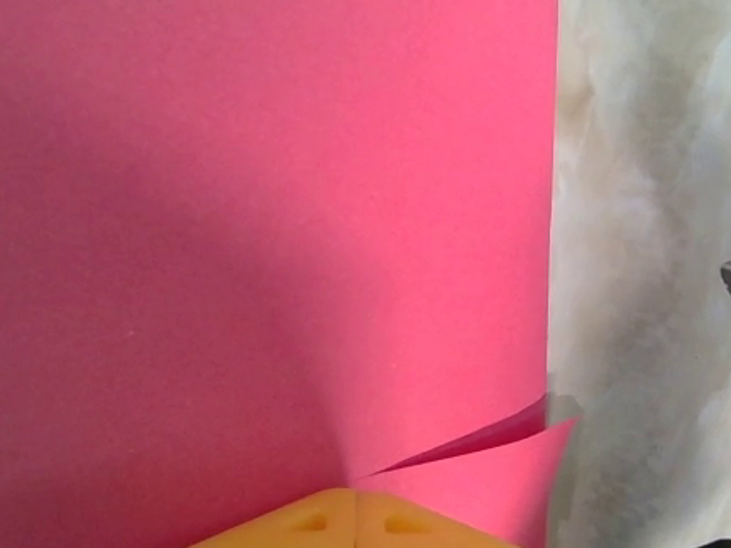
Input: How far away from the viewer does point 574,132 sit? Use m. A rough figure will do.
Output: Roughly 0.12 metres.
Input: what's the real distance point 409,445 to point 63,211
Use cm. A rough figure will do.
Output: Roughly 6 centimetres.
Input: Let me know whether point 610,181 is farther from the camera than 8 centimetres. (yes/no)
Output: Yes.
